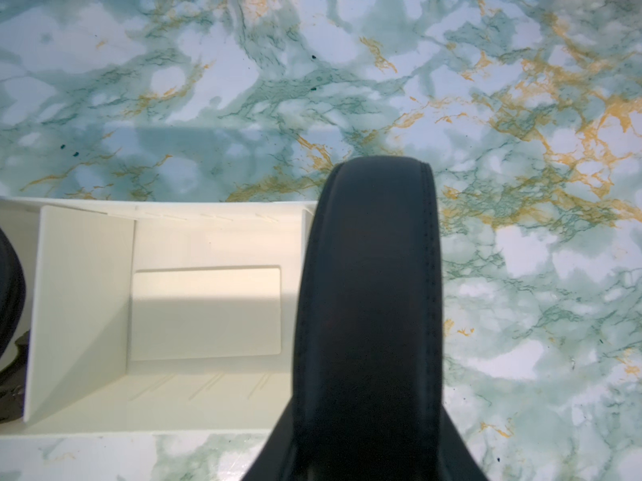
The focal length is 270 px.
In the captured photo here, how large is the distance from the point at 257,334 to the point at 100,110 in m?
0.216

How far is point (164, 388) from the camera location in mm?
198

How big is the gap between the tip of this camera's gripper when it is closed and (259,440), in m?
0.166

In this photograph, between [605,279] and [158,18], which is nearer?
[605,279]

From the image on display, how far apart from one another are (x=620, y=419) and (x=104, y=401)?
38.2cm

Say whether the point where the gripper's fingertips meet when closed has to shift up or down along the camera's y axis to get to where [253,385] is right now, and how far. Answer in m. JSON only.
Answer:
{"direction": "down", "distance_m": 0.044}

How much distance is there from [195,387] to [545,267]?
286 millimetres

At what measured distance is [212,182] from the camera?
0.237 meters

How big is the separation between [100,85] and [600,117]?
0.442 meters

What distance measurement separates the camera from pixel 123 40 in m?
0.253

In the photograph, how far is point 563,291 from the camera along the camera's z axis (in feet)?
0.675

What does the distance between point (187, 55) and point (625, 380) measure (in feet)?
1.504

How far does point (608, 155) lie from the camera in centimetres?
21.1

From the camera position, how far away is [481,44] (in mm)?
229

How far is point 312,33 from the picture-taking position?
242 mm

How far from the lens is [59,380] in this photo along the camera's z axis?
175mm

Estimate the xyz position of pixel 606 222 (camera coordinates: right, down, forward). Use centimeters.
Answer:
(25.5, -1.5, 20.7)

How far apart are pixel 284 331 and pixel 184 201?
12.9 centimetres

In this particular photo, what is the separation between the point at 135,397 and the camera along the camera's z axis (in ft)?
0.614

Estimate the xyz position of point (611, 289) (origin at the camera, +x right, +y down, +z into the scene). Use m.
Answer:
(0.254, 0.040, 0.202)

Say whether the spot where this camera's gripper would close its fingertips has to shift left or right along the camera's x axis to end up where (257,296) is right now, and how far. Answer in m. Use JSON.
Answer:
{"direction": "left", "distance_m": 0.063}

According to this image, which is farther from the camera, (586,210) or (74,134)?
(74,134)

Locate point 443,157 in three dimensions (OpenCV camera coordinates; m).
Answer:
(0.109, -0.068, 0.224)

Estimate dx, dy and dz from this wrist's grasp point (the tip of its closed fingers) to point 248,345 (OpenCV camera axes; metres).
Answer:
(-0.069, 0.028, 0.127)
